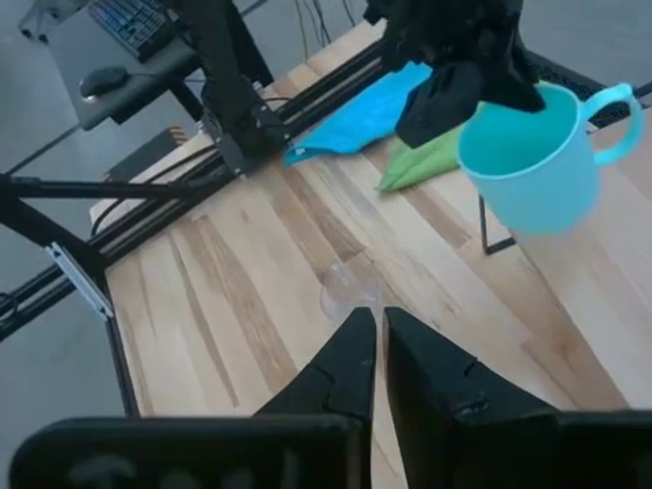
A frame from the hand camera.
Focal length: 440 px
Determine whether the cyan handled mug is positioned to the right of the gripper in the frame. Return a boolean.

True

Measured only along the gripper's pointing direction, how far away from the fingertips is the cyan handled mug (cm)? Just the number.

19.4

